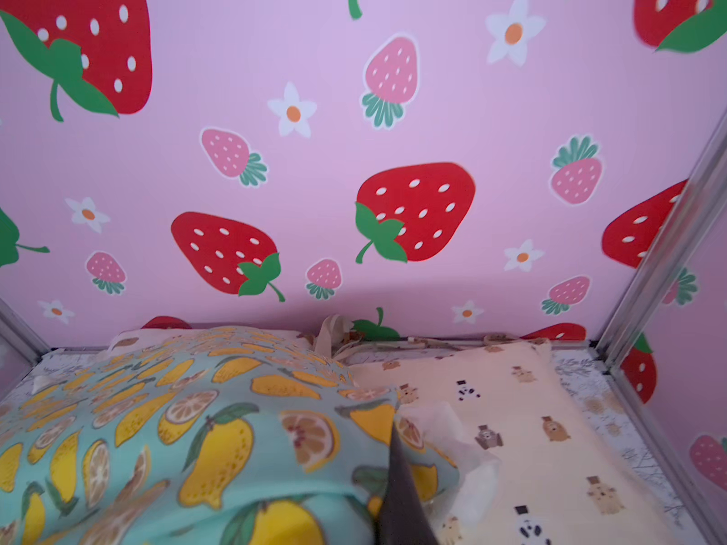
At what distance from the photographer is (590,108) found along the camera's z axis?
371 mm

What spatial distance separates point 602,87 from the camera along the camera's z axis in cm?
35.7

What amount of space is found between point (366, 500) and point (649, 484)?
1.954ft

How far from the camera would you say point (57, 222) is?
1.769 feet

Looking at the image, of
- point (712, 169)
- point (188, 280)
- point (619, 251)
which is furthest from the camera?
point (188, 280)

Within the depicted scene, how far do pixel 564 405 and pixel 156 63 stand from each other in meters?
0.692

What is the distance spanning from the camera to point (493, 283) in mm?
542

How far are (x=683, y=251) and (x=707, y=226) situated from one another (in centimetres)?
4.1

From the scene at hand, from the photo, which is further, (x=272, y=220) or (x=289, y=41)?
(x=272, y=220)

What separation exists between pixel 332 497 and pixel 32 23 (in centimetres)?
59.9

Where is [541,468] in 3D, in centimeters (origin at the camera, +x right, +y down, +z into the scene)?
(20.3, 20.8, 34.4)

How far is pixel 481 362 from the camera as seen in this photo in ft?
1.582

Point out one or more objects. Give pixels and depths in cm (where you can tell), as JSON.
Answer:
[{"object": "lemon cloth", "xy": [174, 447]}, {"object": "cream bear pillowcase", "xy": [530, 414], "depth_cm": 40.1}]

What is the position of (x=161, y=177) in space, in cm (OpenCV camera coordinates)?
(-31.8, -14.0, 48.5)

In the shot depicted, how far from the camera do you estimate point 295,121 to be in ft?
1.415

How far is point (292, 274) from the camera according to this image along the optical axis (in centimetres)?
59.1

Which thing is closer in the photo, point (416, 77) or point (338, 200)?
point (416, 77)

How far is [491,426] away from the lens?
0.387m
